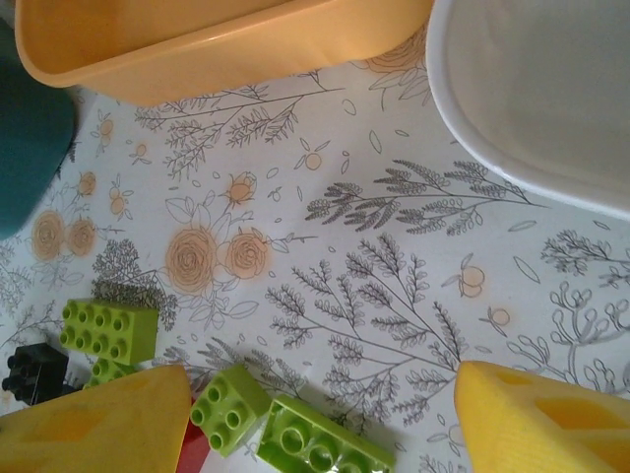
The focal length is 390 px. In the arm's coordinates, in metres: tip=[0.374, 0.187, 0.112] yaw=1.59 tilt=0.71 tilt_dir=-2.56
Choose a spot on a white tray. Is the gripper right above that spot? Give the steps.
White tray: at (522, 118)
Spot straight below the gripper: (407, 338)
Offset right in the picture ≈ 0.056 m
Offset up in the picture ≈ 0.094 m
Picture right, in the arm's axes = (cos(yaw), sin(yaw)) = (cos(1.59), sin(1.59)) = (-0.019, 1.000)
Picture up, in the arm's axes = (-sin(yaw), cos(yaw)) = (-1.000, -0.019)
Move = offset right × picture right + offset up × picture up = 0.056 × (-0.019, 1.000) + 0.094 × (-1.000, -0.019) = (-0.095, 0.054) m
New position = tip + move = (0.374, 0.187) + (-0.095, 0.054) = (0.279, 0.241) m
Distance to move = √((-0.095)² + 0.054²) = 0.109 m
Lined up (within 0.02 m)? 0.109 ≥ 0.02, so no
